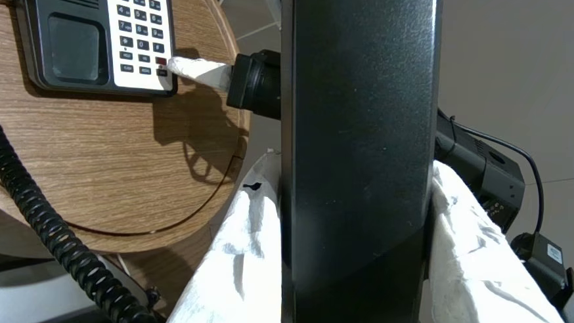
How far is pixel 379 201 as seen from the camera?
111mm

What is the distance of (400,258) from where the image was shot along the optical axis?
11.2 centimetres

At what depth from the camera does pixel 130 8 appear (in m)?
0.459

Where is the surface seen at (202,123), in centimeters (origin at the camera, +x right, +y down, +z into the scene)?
(-11.2, -5.0, 58.9)

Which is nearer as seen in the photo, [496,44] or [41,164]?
[41,164]

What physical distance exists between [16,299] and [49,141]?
0.382 m

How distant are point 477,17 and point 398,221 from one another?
2.928 ft

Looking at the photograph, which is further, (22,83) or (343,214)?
(22,83)

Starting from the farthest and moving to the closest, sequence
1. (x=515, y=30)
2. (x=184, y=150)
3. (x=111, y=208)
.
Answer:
1. (x=515, y=30)
2. (x=184, y=150)
3. (x=111, y=208)

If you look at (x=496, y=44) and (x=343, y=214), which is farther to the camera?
(x=496, y=44)

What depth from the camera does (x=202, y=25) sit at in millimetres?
609

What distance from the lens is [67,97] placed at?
43.2cm

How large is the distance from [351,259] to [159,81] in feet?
1.394

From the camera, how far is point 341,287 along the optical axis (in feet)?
0.373

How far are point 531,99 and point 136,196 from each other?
731 millimetres

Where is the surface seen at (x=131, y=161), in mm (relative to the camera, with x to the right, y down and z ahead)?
(-173, 1, 488)

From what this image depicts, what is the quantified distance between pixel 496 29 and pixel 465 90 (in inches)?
5.08

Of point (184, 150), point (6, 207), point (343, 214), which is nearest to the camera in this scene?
point (343, 214)

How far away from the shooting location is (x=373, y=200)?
0.111m

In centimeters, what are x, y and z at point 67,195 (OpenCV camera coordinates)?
(-20.4, 3.3, 41.0)

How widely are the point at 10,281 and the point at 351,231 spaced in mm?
712

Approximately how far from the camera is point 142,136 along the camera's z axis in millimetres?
505

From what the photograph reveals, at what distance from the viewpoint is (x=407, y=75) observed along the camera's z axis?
10.7 centimetres
